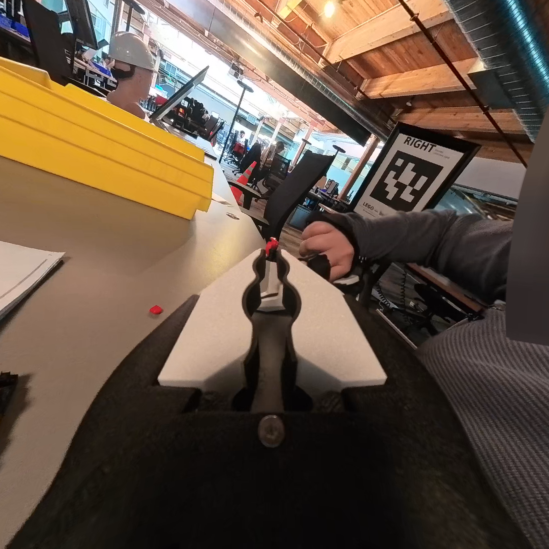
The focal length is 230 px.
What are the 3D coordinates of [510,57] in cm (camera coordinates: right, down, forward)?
(217.0, -199.4, 211.5)

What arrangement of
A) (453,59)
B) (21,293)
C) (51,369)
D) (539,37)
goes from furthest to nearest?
(453,59) → (539,37) → (21,293) → (51,369)

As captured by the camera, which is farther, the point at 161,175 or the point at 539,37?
the point at 539,37

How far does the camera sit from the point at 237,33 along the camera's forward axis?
4662 mm

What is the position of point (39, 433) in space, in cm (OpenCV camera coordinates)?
(-11.0, 7.4, 10.8)

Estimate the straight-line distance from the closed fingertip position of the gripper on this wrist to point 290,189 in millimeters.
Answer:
1202

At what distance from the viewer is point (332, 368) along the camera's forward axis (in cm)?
6.7

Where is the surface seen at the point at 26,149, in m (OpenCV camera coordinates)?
(-0.320, -0.161, 0.298)

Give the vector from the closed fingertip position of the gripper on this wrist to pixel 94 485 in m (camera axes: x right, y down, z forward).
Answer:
(-0.034, 0.055, -0.109)

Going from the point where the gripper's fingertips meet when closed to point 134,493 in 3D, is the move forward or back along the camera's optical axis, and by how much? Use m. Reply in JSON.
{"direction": "back", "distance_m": 0.111}

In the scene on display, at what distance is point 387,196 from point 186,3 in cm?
638.3

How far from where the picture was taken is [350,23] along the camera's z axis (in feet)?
13.446

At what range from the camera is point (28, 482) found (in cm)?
9.5

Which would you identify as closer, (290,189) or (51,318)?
(51,318)

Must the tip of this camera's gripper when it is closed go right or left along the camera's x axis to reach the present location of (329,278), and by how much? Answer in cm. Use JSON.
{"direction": "right", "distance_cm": 6.4}

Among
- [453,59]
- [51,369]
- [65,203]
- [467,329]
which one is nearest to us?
[51,369]

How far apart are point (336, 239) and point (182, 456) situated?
289 millimetres

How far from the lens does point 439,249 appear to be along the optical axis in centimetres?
39.5

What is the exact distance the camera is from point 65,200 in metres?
0.282

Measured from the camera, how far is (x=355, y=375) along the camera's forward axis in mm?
66

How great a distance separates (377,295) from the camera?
9.500 ft

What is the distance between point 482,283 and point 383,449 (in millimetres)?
401

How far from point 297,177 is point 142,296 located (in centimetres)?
123.4

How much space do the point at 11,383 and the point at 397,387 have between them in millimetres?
171

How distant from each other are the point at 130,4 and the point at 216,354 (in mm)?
6204

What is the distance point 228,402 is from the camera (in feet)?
0.204

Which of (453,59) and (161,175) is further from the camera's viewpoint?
(453,59)
